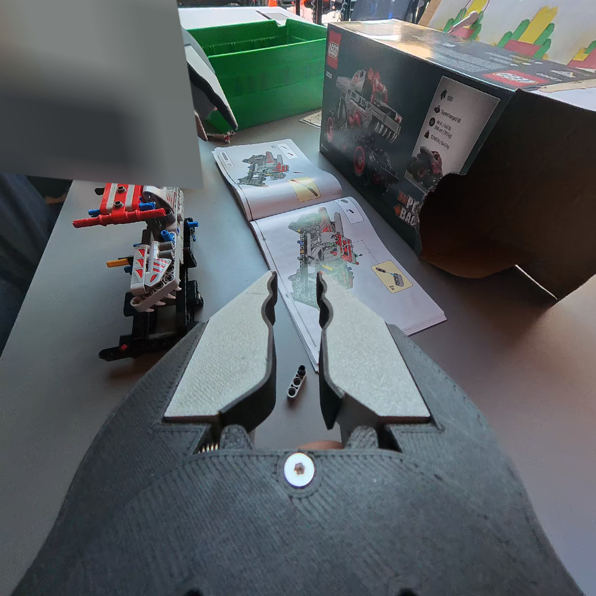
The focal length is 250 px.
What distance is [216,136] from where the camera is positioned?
421mm

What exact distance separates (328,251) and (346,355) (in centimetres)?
19.7

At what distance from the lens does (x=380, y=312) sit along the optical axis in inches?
8.85

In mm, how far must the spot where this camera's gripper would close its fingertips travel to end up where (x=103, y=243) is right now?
253

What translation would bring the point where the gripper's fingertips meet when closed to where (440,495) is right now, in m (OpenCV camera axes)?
(0.027, 0.051, -0.106)

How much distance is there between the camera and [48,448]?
0.16 m

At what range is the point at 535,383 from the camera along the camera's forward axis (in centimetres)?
18.8

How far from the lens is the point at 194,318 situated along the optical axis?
0.22 metres

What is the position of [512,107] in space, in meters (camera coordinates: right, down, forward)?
(0.156, -0.139, 0.182)

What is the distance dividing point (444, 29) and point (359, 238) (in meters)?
0.30

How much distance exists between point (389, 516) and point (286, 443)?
0.14 meters

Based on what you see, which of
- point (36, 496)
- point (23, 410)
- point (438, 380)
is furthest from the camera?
point (23, 410)

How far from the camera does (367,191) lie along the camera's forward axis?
315 millimetres

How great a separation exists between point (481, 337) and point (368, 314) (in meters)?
0.17

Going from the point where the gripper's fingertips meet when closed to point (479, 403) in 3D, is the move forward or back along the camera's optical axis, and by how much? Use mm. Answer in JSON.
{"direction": "forward", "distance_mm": 27}

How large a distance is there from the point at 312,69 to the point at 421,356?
556mm

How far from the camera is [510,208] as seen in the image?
0.779 feet

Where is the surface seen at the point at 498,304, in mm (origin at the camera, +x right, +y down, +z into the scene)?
(185, 6, 230)

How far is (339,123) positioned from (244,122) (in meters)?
0.21

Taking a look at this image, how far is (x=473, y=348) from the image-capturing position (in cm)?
20.5

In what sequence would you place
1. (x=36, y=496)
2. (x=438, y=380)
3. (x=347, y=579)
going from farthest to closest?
(x=36, y=496)
(x=438, y=380)
(x=347, y=579)

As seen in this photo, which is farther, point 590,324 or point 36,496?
point 590,324

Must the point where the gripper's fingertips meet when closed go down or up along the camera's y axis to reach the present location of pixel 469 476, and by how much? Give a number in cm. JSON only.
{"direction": "down", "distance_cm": 5.2}

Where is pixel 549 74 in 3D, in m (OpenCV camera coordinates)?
(0.172, -0.153, 0.171)

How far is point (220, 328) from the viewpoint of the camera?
0.09 metres

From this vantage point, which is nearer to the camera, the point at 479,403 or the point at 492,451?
the point at 492,451

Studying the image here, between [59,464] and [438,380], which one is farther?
[59,464]
